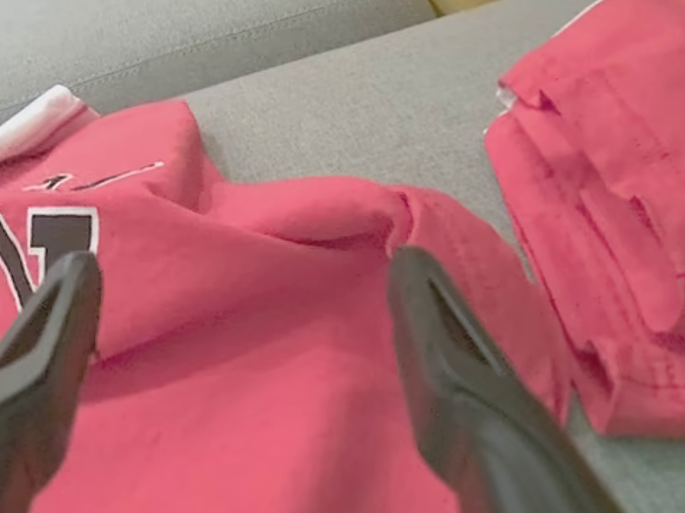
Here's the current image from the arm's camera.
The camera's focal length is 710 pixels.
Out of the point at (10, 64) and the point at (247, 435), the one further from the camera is the point at (10, 64).
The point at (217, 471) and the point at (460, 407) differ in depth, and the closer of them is the point at (460, 407).
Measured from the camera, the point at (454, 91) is 34.1 cm away.
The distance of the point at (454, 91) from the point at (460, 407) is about 27.7 cm.
